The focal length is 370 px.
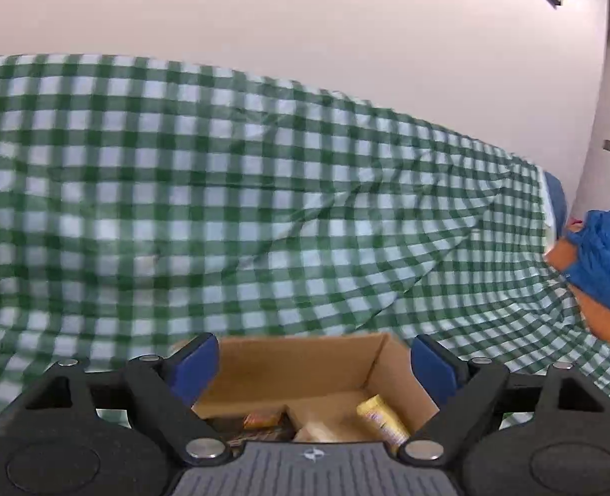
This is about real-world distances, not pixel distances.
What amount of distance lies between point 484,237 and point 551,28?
1.06m

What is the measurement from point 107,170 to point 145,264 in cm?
16.6

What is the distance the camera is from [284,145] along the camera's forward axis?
0.67m

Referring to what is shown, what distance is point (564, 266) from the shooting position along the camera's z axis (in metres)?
1.06

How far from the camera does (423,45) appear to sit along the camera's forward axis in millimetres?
868

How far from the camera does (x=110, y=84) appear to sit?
0.51 m

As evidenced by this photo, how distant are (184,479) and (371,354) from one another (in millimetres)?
471

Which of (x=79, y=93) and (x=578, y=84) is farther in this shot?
(x=578, y=84)

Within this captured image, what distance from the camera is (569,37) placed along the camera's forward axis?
1.19 m

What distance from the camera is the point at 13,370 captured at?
1.234ft

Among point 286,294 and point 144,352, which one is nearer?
point 144,352

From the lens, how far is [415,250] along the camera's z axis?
774 millimetres

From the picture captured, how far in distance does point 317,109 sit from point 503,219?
2.237 feet

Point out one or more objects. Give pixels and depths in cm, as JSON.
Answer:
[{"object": "orange cushion", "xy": [602, 311], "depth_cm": 86.5}]

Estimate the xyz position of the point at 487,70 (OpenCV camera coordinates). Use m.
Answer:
(0.584, -0.575, 1.004)

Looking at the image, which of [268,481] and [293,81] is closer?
[268,481]

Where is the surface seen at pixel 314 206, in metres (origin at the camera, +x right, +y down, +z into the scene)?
(0.018, -0.079, 0.705)

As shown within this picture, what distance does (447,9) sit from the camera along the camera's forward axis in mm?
867
